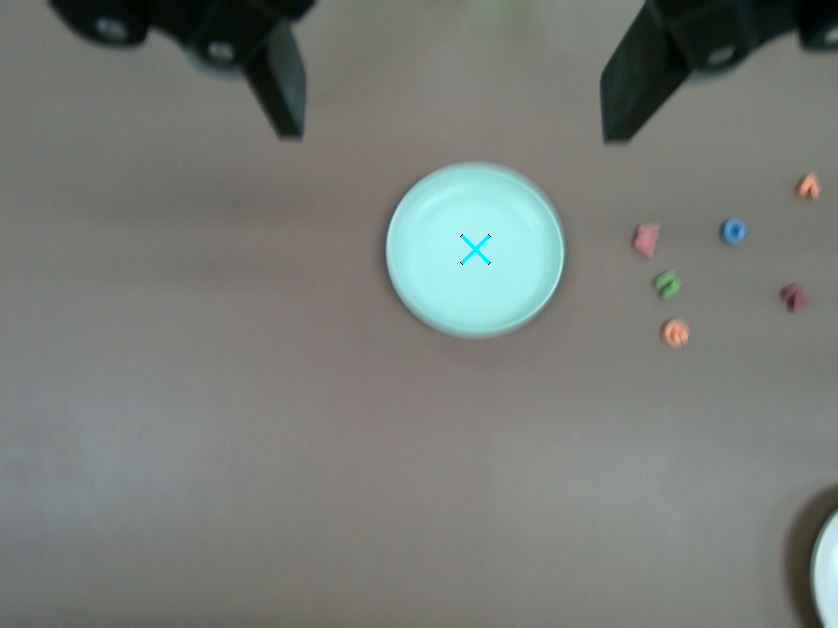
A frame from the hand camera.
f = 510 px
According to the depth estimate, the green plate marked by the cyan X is 58.7 centimetres from the camera.
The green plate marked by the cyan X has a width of 20.0 centimetres.
